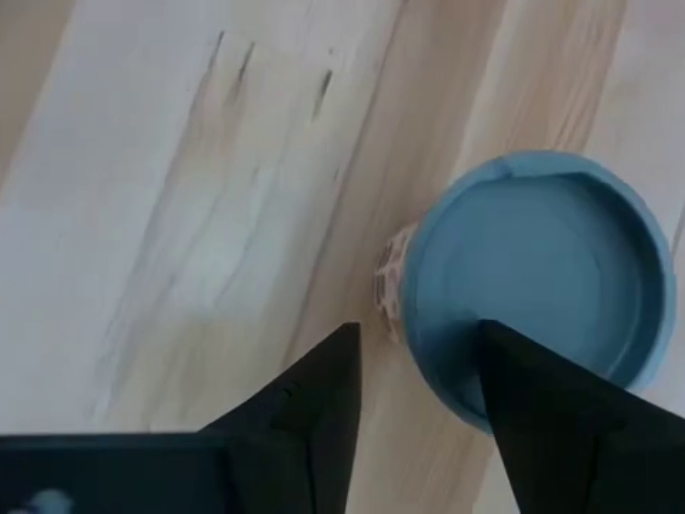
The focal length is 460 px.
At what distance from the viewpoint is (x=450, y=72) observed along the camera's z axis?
0.157m

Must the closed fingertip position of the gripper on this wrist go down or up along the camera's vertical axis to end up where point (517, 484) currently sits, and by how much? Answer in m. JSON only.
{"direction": "down", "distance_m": 0.021}

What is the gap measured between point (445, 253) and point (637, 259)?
47 mm

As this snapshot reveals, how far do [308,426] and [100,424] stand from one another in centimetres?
11.6

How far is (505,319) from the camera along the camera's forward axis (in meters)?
0.105

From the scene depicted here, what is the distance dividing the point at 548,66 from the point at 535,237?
0.088 meters

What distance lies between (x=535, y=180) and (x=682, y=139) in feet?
0.338

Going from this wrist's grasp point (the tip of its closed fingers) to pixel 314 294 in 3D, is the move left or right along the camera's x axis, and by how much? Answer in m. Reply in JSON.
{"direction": "left", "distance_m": 0.027}

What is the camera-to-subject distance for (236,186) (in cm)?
15.2

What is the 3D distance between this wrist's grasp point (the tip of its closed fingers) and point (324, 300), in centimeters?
5.1

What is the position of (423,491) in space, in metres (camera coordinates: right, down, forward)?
(0.027, 0.079, 0.152)

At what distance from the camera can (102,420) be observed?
14.8 cm

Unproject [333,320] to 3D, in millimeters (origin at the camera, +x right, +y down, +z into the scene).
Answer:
(-3, 21, 152)

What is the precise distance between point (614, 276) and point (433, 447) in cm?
8.3

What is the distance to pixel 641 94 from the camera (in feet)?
0.527

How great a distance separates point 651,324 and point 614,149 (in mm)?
83

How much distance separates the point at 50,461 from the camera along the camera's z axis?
1.45 inches

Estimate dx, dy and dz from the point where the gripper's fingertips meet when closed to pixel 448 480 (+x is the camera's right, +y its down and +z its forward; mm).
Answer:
(18, 55, 44)

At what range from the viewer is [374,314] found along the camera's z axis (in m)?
0.153

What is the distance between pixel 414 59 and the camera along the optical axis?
15.6 cm

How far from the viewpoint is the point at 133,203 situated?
15.0cm

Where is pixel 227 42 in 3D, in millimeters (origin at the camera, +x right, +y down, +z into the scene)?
(-37, -70, 153)
